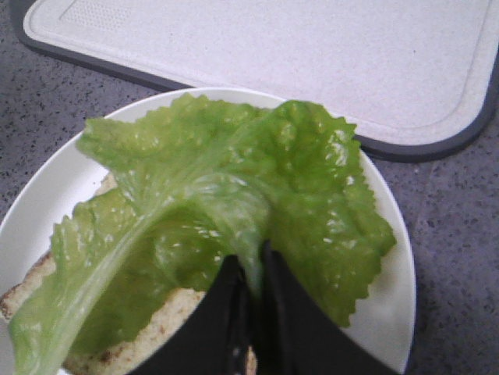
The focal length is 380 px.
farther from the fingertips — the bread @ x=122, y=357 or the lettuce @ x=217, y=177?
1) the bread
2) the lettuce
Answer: 1)
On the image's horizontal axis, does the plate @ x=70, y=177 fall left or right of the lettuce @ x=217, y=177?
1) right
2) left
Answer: 2)
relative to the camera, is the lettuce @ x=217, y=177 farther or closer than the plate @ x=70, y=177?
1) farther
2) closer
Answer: 2)
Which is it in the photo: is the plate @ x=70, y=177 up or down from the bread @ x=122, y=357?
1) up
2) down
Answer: 1)
